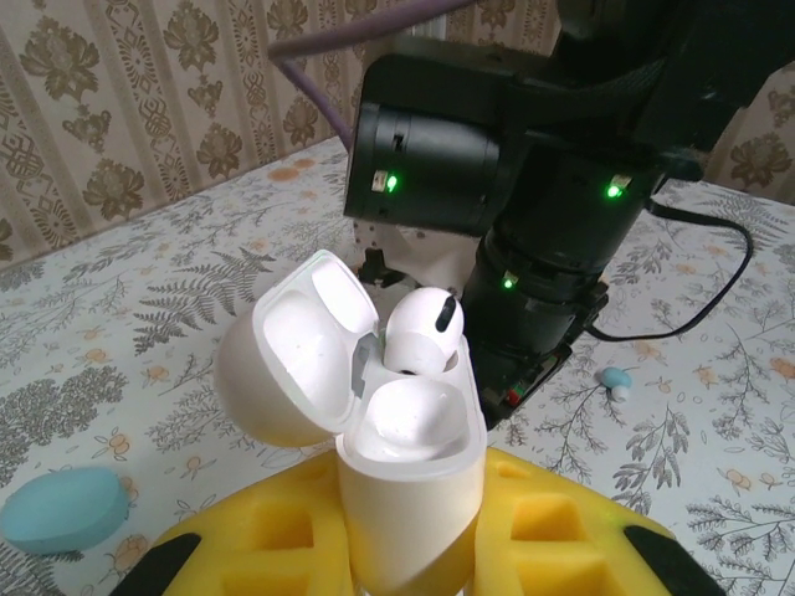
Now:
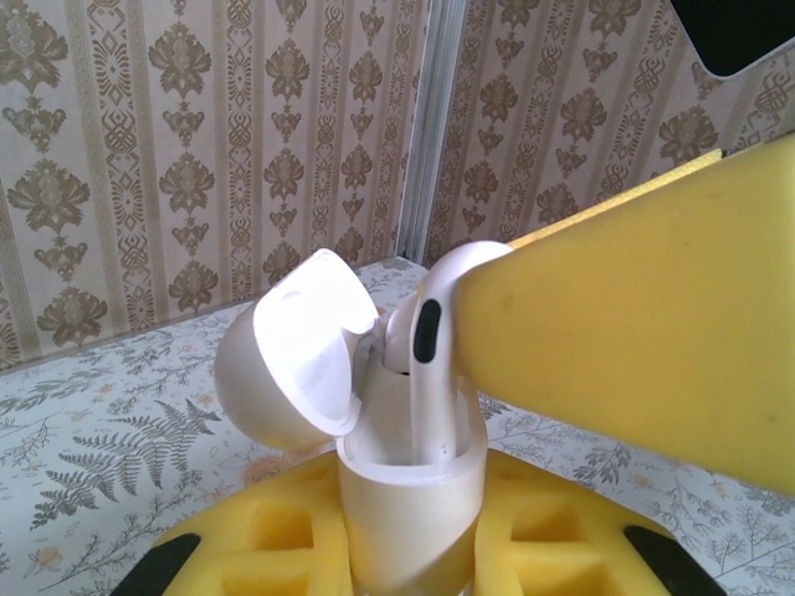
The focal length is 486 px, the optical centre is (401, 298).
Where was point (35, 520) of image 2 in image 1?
[137, 349]
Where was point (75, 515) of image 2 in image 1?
[169, 343]
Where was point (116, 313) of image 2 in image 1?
[153, 184]
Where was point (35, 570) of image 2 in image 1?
[151, 381]
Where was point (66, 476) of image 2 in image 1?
[151, 316]
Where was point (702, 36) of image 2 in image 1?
moved
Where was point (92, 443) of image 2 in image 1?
[165, 290]
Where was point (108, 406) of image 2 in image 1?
[170, 260]
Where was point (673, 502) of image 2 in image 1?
[715, 283]
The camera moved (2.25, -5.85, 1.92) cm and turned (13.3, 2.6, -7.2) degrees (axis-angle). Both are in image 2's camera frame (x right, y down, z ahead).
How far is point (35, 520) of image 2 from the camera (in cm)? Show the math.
In image 1: (137, 349)
Lens distortion: small
Without the rotation = (137, 349) rotated by (-13.3, -2.6, 7.2) degrees = (83, 432)
Parallax in y = 432 - 520 = -88 px
Pixels from centre = 432 - 298 = 134 px
Depth = (focal length · move down - pixels from centre · move ahead) / parallax = (486 · (-5.85) - 134 · 1.92) / (-88) = (-2843.1 - 257.28) / (-88) = -3100.38 / (-88) = 35.2 cm
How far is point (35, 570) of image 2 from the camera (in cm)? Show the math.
In image 1: (151, 381)
Lens distortion: small
Without the rotation = (151, 381) rotated by (-13.3, -2.6, 7.2) degrees = (89, 470)
Parallax in y = 470 - 570 = -100 px
Pixels from centre = 470 - 298 = 172 px
Depth = (focal length · move down - pixels from centre · move ahead) / parallax = (486 · (-5.85) - 172 · 1.92) / (-100) = (-2843.1 - 330.24) / (-100) = -3173.34 / (-100) = 31.7 cm
